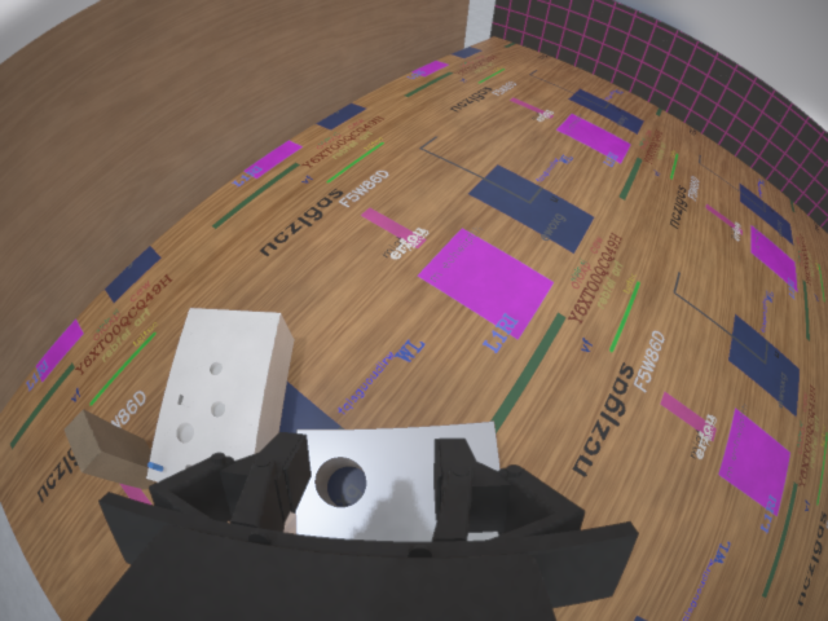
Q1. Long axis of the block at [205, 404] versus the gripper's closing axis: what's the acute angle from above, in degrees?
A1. 89

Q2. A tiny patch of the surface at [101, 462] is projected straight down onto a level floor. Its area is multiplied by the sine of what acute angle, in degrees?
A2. 1

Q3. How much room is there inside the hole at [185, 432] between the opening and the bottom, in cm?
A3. 0.6

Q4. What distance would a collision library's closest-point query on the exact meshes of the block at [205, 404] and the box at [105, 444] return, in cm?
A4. 1.6

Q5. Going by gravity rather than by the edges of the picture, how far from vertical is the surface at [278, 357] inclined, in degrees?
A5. 0

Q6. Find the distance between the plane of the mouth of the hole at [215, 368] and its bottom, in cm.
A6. 0.5

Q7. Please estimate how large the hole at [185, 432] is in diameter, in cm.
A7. 1.7

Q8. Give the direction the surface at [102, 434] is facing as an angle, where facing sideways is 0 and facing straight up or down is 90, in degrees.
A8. 0

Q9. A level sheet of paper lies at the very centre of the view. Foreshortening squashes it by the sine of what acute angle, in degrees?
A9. 59

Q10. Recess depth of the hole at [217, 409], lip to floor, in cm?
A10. 0.5

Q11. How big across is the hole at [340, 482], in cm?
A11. 3.6

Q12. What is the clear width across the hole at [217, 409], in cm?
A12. 1.3

